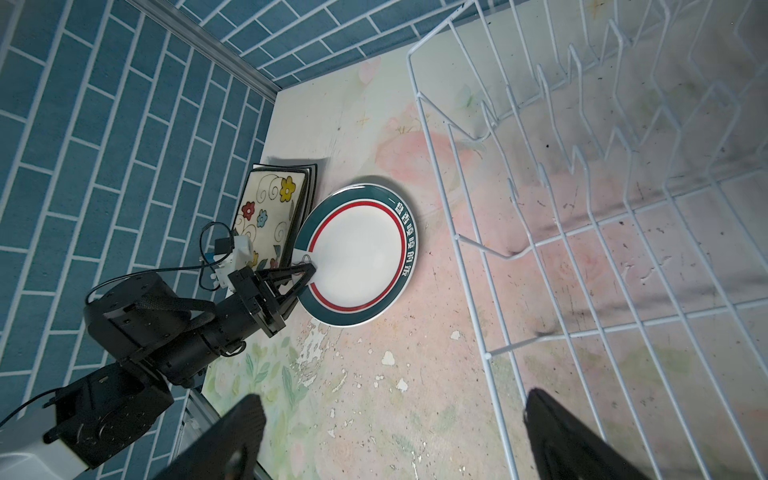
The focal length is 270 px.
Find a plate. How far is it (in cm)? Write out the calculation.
Position in the image: (358, 237)
Edge pixels: (344, 188), (368, 321)
Span in the image = sqrt((368 - 344)^2 + (321 - 188)^2) = 135 px
Real span: about 20.4 cm
Depth = focal length * real span / span in the image = 270 * 20.4 / 135 = 40.8 cm
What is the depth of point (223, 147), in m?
0.658
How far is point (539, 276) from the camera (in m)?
0.281
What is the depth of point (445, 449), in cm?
30.4
